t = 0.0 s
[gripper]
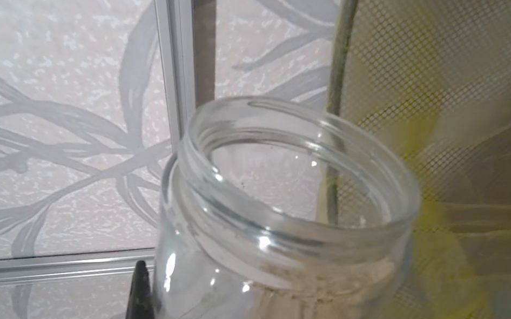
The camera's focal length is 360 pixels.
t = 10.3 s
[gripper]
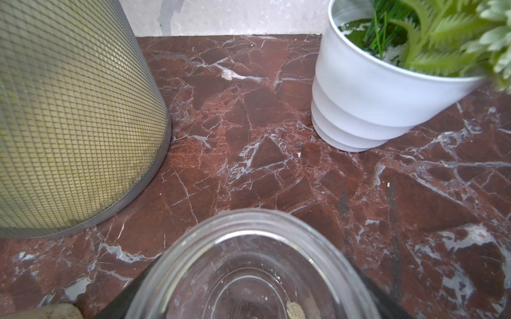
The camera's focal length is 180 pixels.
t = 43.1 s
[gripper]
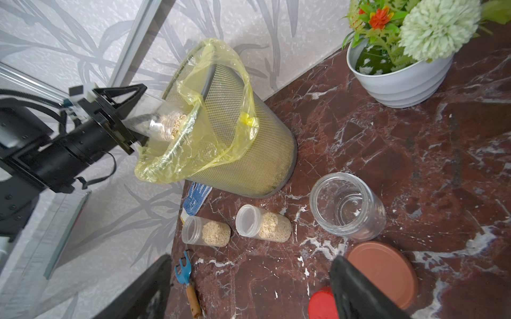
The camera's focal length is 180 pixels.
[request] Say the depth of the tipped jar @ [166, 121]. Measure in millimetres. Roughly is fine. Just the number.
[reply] 317
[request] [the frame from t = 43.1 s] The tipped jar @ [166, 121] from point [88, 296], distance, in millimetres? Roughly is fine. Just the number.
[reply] 673
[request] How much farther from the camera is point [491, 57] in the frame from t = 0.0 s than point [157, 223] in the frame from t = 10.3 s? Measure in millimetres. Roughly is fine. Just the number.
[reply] 45
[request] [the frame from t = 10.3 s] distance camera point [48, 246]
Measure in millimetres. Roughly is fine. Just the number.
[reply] 178
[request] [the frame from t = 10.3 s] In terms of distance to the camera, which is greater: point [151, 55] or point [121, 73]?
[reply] point [151, 55]
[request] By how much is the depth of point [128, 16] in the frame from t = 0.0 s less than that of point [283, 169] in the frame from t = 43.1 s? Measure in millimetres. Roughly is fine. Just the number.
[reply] 61
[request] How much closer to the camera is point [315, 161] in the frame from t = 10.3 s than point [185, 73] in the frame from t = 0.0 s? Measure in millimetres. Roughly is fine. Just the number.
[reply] 146
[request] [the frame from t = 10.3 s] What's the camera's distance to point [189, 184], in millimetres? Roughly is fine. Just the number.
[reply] 205
